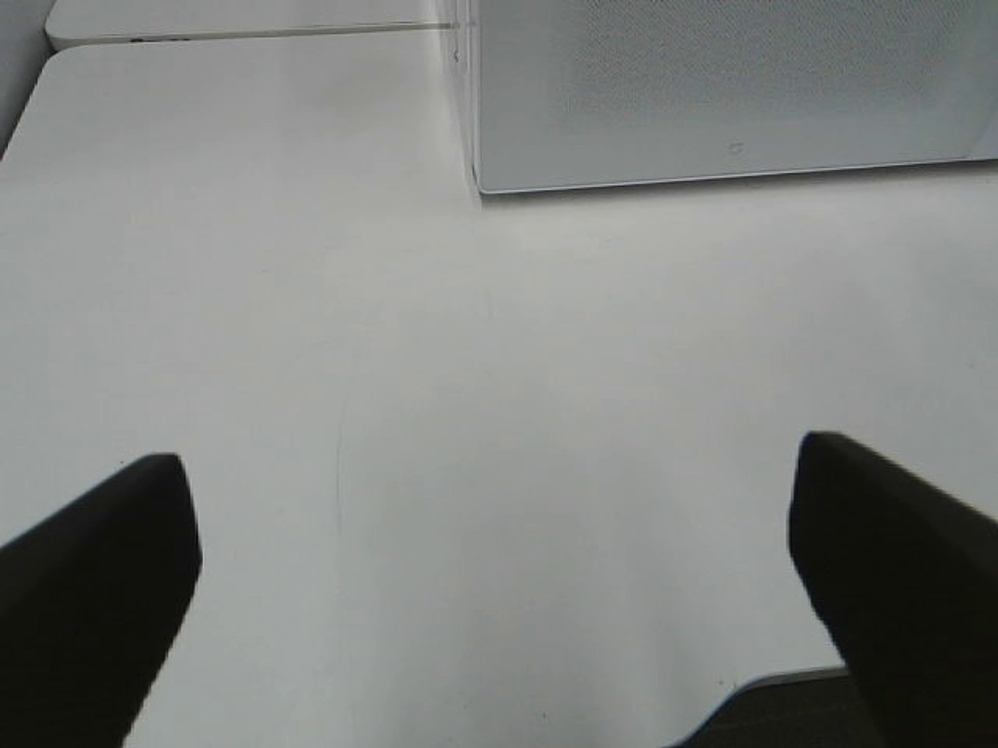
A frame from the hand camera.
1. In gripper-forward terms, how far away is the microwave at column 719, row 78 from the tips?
41.3 centimetres
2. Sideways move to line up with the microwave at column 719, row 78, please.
right by 14.8 centimetres
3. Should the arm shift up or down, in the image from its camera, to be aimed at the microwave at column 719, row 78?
up
